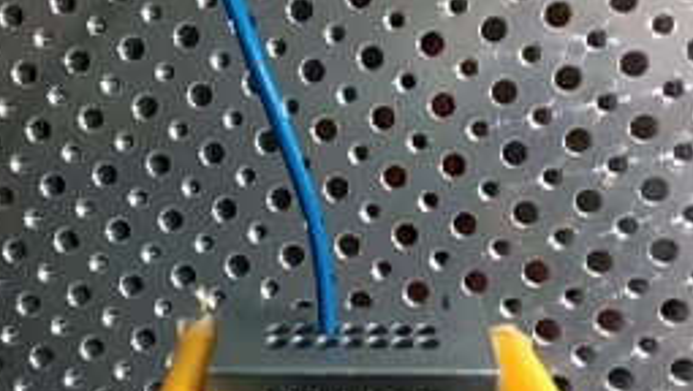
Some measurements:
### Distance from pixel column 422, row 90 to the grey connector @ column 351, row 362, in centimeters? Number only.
17.2

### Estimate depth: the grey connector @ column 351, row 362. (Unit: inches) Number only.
4.4

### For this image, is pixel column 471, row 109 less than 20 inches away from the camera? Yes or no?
Yes

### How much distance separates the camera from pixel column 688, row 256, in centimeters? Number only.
26.4

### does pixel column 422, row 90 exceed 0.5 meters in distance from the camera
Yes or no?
No

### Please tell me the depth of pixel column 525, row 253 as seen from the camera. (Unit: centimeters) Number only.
27.1

